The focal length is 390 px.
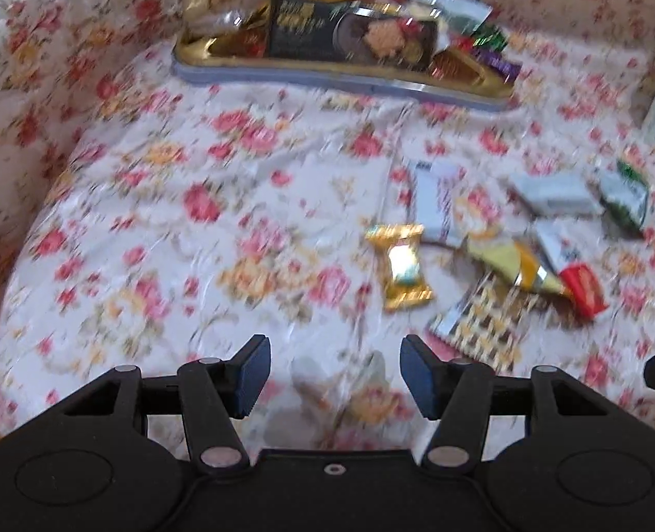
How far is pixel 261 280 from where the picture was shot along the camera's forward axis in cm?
21.8

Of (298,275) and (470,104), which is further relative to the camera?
(470,104)

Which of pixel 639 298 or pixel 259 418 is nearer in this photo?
pixel 259 418

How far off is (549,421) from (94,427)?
0.302 ft

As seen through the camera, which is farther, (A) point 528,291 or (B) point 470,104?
(B) point 470,104

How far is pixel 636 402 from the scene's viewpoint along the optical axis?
7.52 inches

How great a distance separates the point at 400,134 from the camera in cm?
27.8

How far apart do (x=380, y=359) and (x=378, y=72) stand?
21.2 centimetres

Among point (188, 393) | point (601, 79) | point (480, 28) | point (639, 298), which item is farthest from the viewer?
point (601, 79)

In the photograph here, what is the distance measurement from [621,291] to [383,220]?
19.5 cm

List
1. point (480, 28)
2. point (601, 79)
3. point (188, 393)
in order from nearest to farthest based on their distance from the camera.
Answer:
1. point (188, 393)
2. point (480, 28)
3. point (601, 79)

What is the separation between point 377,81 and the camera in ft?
0.886

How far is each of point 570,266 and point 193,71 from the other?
0.318 meters

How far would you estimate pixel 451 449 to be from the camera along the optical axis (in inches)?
2.44

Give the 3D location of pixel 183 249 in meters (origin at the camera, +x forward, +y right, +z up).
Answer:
(0.220, -0.087, 0.009)

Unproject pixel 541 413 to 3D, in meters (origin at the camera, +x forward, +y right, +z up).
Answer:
(0.070, 0.046, -0.032)

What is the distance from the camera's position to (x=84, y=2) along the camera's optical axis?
0.204m

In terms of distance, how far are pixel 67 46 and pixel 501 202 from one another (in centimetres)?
35.8

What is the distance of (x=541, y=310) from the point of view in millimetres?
221

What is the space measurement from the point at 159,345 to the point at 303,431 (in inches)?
3.54

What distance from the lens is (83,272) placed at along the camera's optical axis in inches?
8.12

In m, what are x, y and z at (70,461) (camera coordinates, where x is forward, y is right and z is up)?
(0.051, -0.046, -0.035)

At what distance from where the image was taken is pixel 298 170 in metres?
0.256
